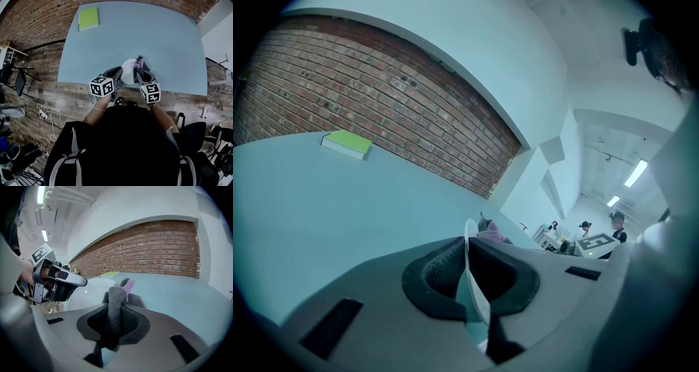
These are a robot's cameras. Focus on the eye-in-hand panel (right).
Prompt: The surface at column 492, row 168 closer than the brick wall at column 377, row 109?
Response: Nope

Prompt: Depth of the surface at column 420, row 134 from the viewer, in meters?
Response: 0.653 m

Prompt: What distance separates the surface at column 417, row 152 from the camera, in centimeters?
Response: 68.9 cm

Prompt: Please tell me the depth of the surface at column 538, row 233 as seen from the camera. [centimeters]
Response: 224.9 cm

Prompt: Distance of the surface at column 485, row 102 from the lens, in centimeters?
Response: 74.8 cm

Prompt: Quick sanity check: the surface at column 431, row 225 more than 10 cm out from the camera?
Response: Yep

